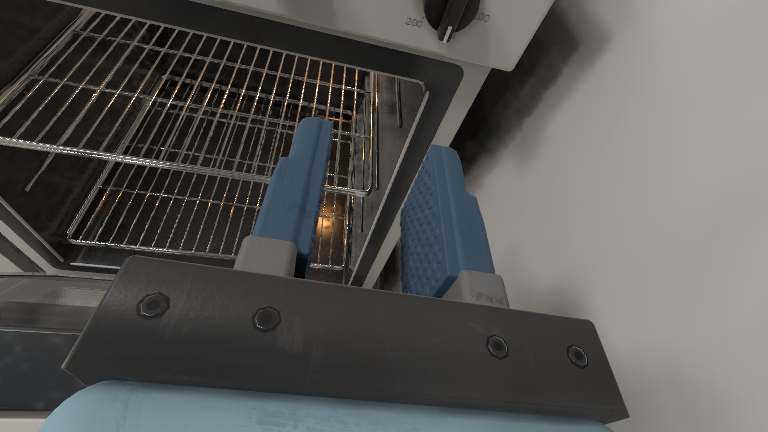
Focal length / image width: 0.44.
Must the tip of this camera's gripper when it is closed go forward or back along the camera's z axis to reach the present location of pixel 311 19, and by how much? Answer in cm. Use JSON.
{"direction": "forward", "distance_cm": 12.2}

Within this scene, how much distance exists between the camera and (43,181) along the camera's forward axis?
21.40 inches

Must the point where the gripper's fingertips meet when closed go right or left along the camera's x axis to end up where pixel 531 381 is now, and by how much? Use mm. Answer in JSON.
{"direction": "right", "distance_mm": 32}

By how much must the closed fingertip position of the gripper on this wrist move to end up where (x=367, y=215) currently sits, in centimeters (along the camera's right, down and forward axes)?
(-2.3, 1.5, 46.0)

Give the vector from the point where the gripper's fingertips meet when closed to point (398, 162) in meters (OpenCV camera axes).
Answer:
(0.022, -0.049, 0.297)

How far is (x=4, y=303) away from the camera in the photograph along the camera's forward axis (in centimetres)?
21.3

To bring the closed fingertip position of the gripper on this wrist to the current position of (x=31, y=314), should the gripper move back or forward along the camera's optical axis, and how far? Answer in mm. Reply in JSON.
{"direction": "forward", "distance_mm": 54}

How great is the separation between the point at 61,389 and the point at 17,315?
5.8 centimetres

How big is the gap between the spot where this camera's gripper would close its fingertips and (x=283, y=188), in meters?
0.047

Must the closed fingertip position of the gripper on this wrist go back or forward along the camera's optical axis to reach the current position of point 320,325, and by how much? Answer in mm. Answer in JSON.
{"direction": "back", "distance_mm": 68}

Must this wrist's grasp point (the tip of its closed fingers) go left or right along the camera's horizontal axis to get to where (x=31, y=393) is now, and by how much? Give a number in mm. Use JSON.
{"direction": "left", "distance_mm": 143}

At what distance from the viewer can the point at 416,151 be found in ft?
1.347

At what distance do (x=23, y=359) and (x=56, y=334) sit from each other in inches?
0.57

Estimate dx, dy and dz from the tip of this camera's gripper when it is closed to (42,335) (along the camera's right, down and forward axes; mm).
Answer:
(-143, 67, 22)

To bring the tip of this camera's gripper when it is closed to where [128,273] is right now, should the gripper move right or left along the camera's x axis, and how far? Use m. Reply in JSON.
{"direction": "left", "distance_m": 0.038}

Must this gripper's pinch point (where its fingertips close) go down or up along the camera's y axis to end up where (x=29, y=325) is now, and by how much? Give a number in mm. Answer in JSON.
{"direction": "down", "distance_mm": 64}

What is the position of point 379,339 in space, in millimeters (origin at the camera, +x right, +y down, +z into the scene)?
(-1, 22, 63)

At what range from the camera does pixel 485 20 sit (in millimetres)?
254

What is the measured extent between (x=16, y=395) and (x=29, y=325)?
28 millimetres

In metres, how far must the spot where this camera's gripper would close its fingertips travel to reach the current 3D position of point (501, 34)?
0.201
